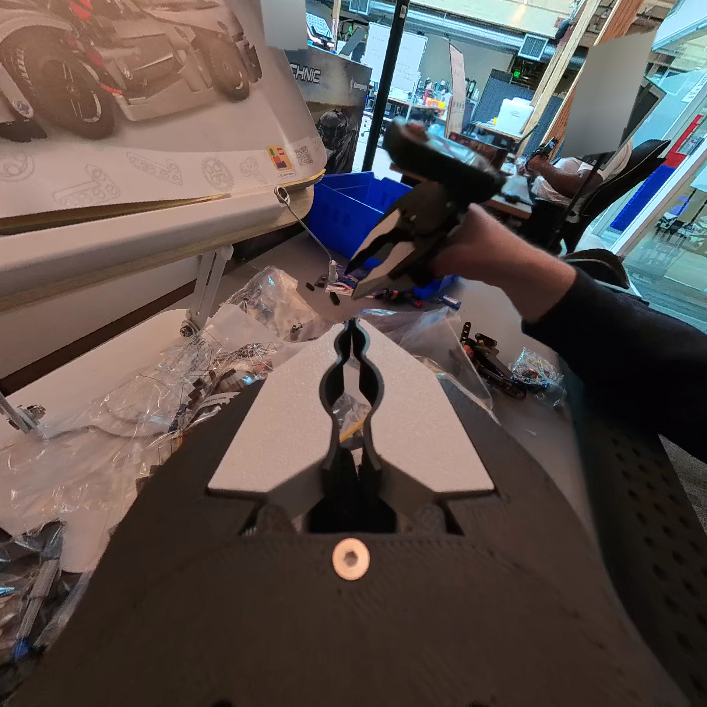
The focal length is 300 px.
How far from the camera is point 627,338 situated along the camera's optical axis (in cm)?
31.4

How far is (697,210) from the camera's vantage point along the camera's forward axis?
9.932 feet

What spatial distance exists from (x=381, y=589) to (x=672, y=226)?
4.955 metres

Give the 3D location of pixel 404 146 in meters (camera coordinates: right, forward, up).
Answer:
(0.041, 0.239, 0.167)

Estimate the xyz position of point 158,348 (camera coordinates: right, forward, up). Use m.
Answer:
(-0.200, 0.303, 0.005)

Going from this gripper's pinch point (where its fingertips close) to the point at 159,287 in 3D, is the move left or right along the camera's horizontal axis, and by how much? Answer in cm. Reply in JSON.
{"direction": "left", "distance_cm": 24.7}

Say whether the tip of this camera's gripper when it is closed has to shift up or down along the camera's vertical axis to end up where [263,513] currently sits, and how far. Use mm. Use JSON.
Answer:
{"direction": "down", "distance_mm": 47}

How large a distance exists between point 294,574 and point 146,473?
9.09 inches

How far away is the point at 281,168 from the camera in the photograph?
0.712ft

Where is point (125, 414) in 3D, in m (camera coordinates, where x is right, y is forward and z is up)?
(-0.183, 0.238, -0.049)

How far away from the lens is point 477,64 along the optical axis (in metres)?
4.887

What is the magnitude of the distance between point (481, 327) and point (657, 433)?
243 mm

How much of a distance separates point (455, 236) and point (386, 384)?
281 mm

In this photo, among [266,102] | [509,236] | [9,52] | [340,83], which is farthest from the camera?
[340,83]

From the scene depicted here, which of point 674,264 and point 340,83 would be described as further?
point 674,264

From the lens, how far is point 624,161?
5.137ft

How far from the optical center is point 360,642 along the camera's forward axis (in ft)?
0.134

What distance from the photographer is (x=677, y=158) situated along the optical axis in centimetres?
340.2

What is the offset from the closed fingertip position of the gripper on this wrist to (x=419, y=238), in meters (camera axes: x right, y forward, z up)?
(0.070, 0.161, 0.106)

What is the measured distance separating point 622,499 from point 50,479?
464 millimetres

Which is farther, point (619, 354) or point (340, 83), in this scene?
point (340, 83)

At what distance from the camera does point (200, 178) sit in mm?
168

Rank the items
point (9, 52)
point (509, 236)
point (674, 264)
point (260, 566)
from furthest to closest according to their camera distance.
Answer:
point (674, 264) → point (509, 236) → point (9, 52) → point (260, 566)

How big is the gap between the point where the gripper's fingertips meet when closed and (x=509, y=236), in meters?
0.252

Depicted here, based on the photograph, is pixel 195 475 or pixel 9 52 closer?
pixel 195 475

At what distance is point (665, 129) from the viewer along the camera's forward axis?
3.598 metres
